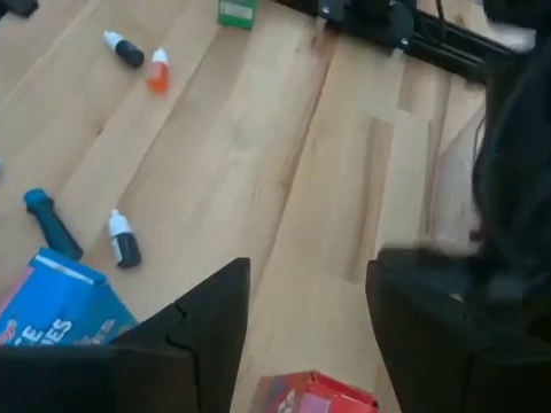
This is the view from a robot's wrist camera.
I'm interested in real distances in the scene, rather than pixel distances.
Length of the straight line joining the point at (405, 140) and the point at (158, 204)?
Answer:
About 27.8 centimetres.
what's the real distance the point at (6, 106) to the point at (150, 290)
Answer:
About 21.9 centimetres.
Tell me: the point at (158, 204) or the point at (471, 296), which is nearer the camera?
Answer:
The point at (471, 296).
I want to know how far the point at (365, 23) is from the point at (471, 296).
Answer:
About 38.5 centimetres.
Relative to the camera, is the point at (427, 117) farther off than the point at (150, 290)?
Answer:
Yes.
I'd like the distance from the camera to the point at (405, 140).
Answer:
About 42.3 centimetres.
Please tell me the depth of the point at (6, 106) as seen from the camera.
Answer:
About 33.8 centimetres.
